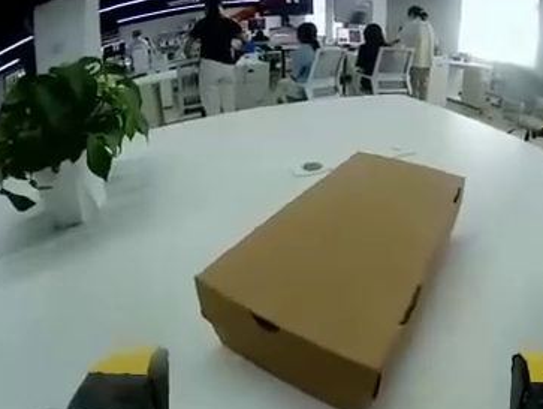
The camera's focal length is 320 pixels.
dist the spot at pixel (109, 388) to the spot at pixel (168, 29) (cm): 699.6
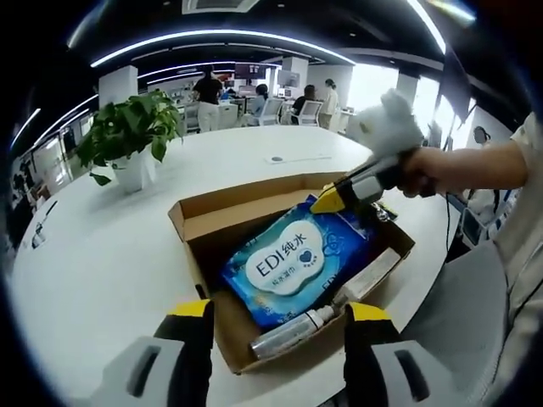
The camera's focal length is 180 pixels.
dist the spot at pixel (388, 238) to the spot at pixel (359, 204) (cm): 11.6
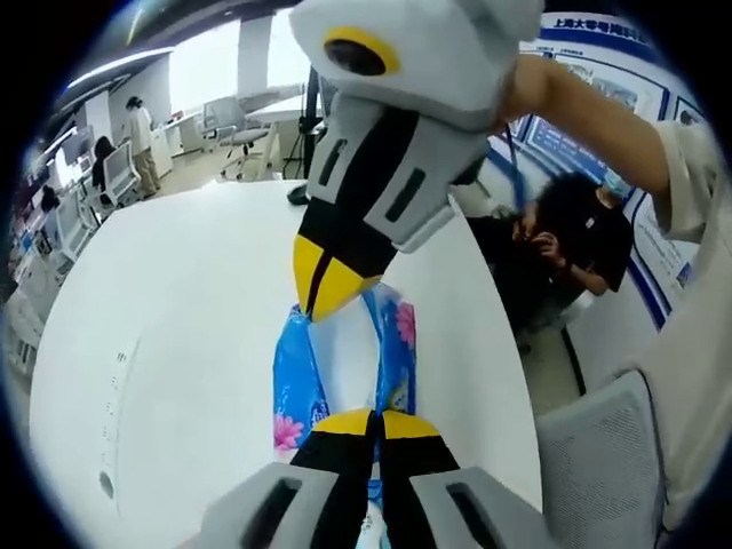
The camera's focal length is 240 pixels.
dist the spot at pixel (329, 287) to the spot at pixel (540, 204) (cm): 105.4
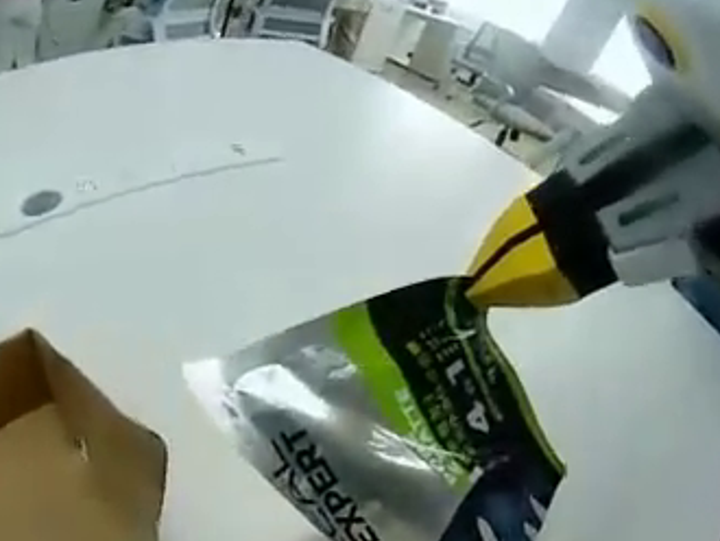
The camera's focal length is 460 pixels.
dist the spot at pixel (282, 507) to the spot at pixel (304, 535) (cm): 1.8
